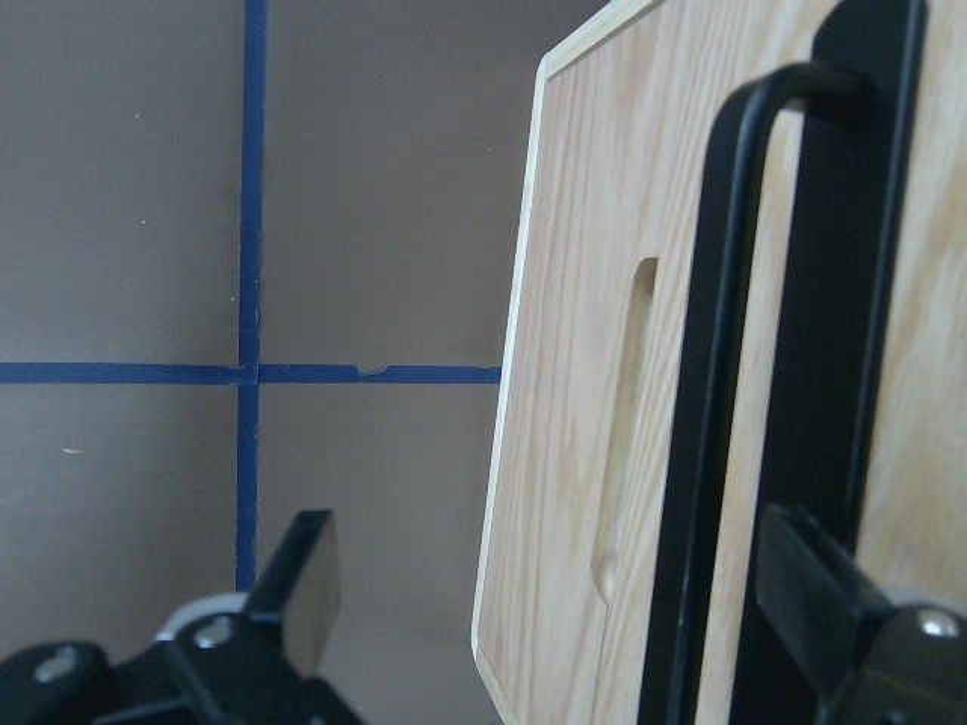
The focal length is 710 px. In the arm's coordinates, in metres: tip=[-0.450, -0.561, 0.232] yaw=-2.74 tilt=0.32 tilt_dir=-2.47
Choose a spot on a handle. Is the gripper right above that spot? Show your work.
Handle: at (710, 378)
Where the gripper would land: (396, 383)
Gap right in the picture ~ 0.026 m
Gap up in the picture ~ 0.037 m
Picture right, in the arm's axes = (cos(yaw), sin(yaw)) = (cos(-2.74), sin(-2.74)) = (-0.920, -0.391)
Picture up, in the arm's axes = (-sin(yaw), cos(yaw)) = (0.391, -0.920)
Move = gap right * picture right + gap up * picture up = 0.026 * (-0.920, -0.391) + 0.037 * (0.391, -0.920) = (-0.009, -0.044) m
Goal = tip + move = (-0.450, -0.561) + (-0.009, -0.044) = (-0.459, -0.605) m
Length of the move = sqrt((-0.009)**2 + (-0.044)**2) = 0.045 m
Lined up (within 0.02 m)? 0.045 >= 0.02, so no
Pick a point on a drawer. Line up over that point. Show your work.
Drawer: at (769, 346)
Where the gripper would land: (396, 383)
Gap right in the picture ~ 0.058 m
Gap up in the picture ~ 0.039 m
Picture right, in the arm's axes = (cos(yaw), sin(yaw)) = (cos(-2.74), sin(-2.74)) = (-0.920, -0.391)
Picture up, in the arm's axes = (-sin(yaw), cos(yaw)) = (0.391, -0.920)
Move = gap right * picture right + gap up * picture up = 0.058 * (-0.920, -0.391) + 0.039 * (0.391, -0.920) = (-0.038, -0.059) m
Goal = tip + move = (-0.450, -0.561) + (-0.038, -0.059) = (-0.488, -0.620) m
Length of the move = sqrt((-0.038)**2 + (-0.059)**2) = 0.070 m
Already lined up (within 0.02 m)? 0.070 >= 0.02, so no
